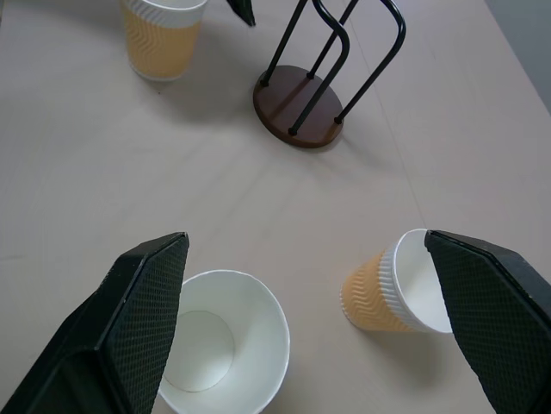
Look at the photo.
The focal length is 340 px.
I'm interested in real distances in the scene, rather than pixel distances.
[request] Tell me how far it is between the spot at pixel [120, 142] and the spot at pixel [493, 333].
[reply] around 28 centimetres
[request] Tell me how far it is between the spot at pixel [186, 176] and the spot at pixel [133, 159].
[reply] around 4 centimetres
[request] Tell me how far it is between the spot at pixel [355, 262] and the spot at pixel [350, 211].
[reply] around 5 centimetres
